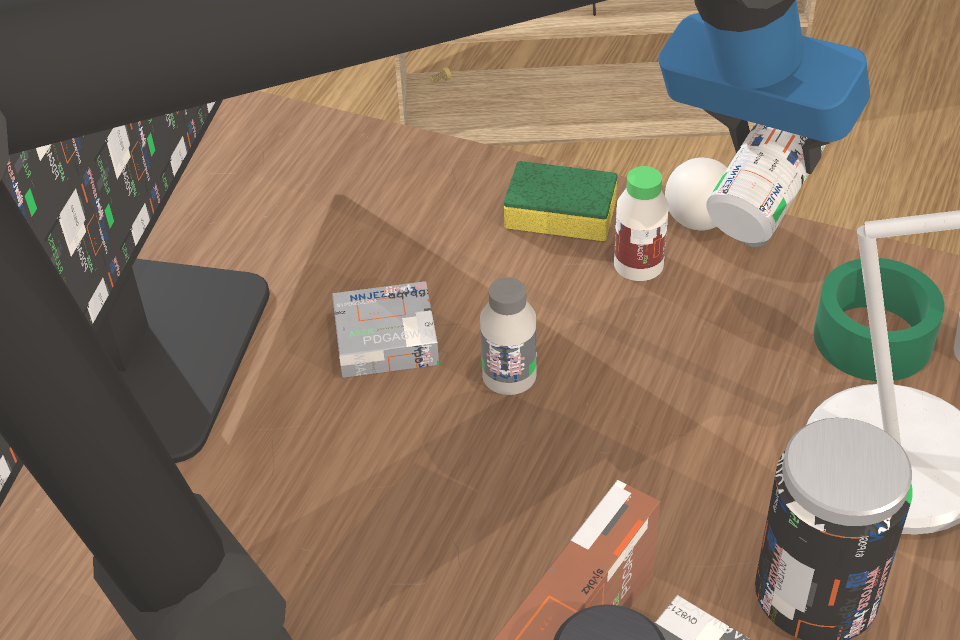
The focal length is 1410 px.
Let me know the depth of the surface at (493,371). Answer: 116.0 cm
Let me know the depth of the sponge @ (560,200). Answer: 129.5 cm
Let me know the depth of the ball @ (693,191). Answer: 126.5 cm
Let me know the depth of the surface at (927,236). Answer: 240.3 cm
